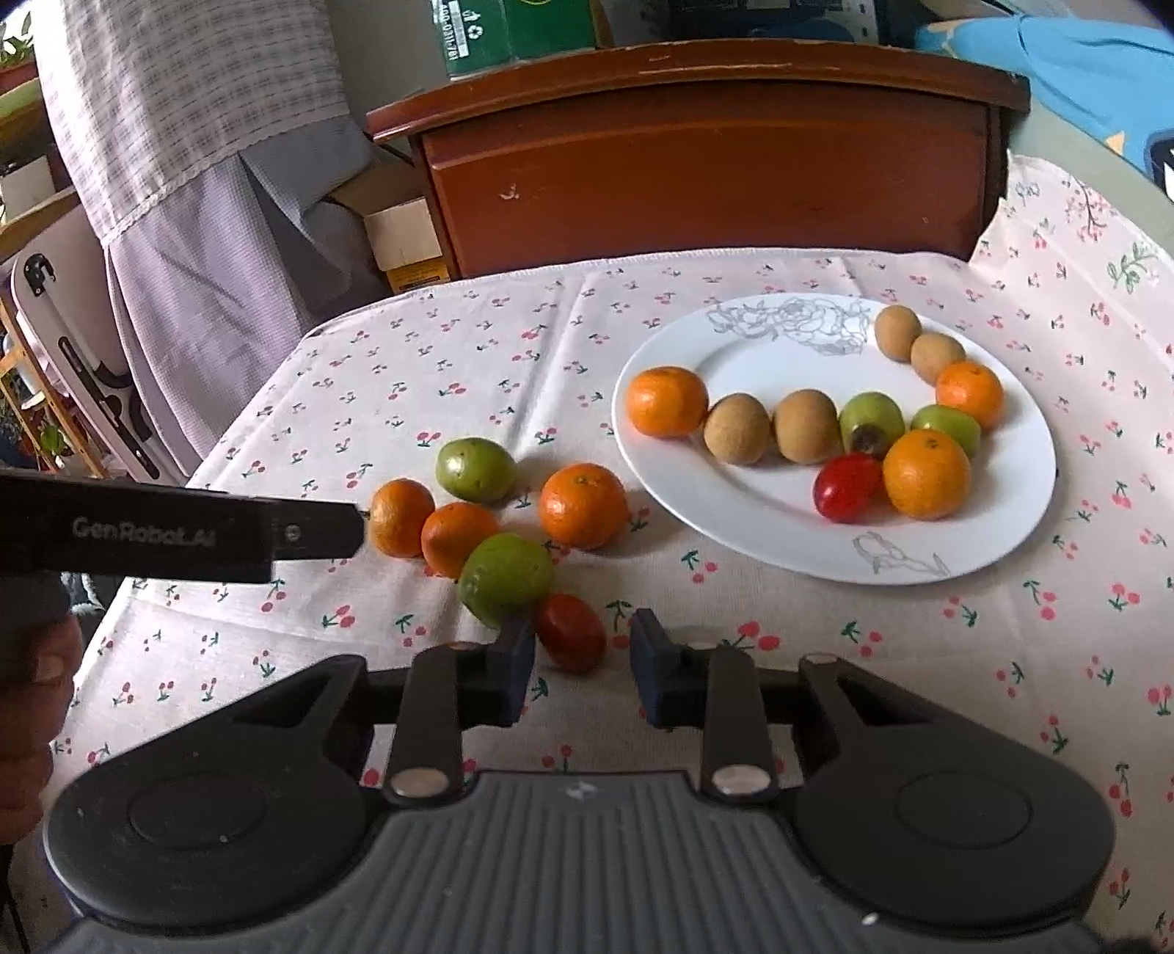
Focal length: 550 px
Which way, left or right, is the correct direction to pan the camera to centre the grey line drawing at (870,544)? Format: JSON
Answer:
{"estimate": "right"}
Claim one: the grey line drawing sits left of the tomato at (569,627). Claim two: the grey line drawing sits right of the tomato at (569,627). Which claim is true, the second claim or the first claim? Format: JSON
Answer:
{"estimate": "the second claim"}
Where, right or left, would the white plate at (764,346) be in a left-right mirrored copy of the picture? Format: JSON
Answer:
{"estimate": "left"}
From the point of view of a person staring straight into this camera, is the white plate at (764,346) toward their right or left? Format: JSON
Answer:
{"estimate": "left"}
